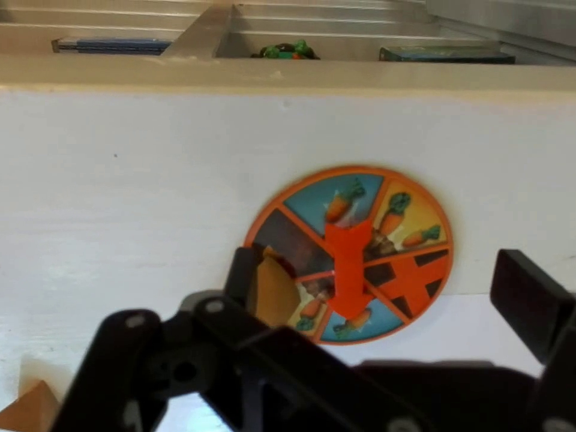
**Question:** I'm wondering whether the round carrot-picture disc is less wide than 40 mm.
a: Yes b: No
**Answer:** b

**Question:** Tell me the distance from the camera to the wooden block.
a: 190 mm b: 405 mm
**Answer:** a

